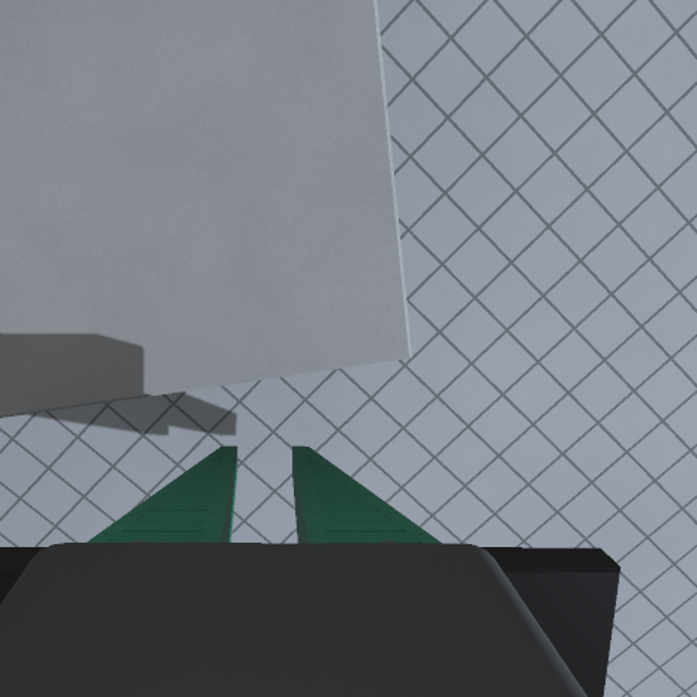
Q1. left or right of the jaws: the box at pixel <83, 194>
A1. left

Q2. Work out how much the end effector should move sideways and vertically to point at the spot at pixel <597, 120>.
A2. 78 millimeters right, then 80 millimeters up

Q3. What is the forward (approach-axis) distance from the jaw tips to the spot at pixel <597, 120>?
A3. 8 millimeters

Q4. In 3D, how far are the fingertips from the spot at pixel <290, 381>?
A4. 21 millimeters

